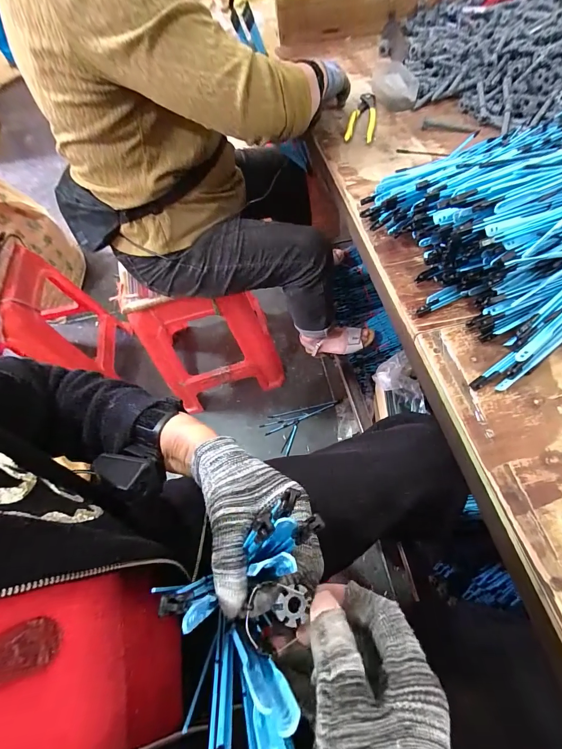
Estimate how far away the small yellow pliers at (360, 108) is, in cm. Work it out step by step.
Edge pixels: (374, 95), (365, 143)
Actual size parallel to the image plane: about 9.2 cm
Size in pixels = sqrt((374 - 365)^2 + (143 - 95)^2) = 49 px
Focal length: about 340 px
Distance from the camera = focal length * actual size / size in pixels = 340 * 9.2 / 49 = 63.8 cm
